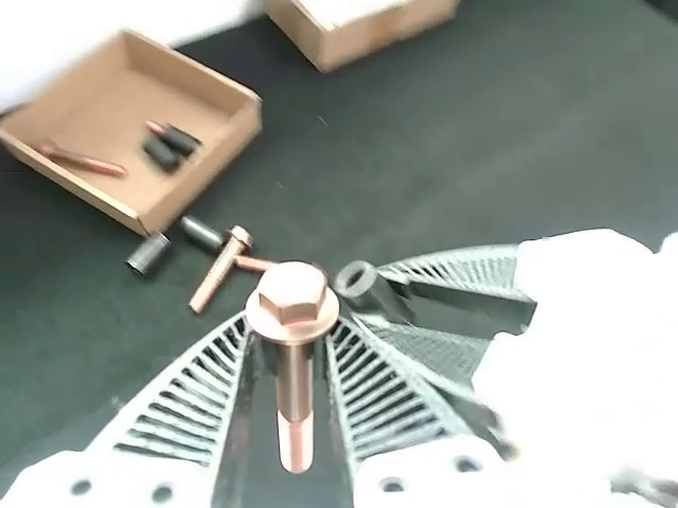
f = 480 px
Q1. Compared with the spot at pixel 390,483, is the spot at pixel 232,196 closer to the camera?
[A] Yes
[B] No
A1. [B] No

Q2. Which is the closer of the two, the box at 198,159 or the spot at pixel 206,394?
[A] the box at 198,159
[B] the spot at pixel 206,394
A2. [B] the spot at pixel 206,394

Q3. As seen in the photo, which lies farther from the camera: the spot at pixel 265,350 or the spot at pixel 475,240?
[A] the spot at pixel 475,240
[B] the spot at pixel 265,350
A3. [A] the spot at pixel 475,240

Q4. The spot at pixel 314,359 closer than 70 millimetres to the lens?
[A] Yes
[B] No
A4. [B] No

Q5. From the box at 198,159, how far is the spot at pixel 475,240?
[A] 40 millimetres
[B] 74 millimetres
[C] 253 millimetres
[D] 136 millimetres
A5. [C] 253 millimetres

